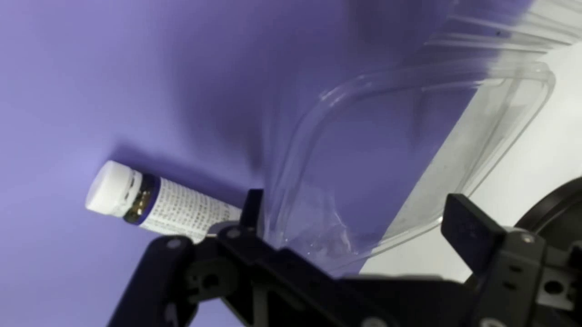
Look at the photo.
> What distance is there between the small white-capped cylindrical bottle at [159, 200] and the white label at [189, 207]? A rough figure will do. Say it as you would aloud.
Fourteen millimetres
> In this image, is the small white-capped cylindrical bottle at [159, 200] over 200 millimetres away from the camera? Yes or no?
No
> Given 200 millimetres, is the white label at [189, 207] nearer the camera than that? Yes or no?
Yes
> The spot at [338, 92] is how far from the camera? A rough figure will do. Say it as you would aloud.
One hundred seventy-three millimetres
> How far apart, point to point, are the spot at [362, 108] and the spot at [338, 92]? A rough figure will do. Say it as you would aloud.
Nineteen millimetres
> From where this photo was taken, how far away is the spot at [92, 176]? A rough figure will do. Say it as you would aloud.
One hundred forty-nine millimetres
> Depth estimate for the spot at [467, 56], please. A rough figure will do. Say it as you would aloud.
One hundred ninety-three millimetres
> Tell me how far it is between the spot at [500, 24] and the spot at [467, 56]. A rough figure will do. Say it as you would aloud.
Twenty-four millimetres
